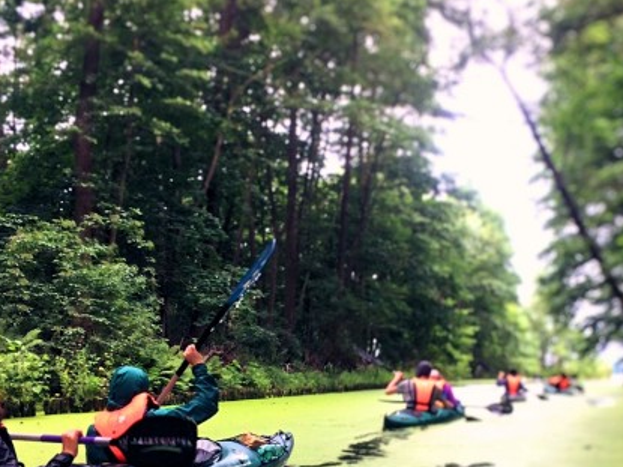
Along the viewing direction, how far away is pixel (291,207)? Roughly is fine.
509 cm
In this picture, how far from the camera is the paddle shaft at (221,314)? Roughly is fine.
494 cm
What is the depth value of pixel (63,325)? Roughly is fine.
491 cm
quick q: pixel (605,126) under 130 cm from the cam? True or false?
False
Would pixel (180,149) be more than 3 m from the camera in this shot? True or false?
True
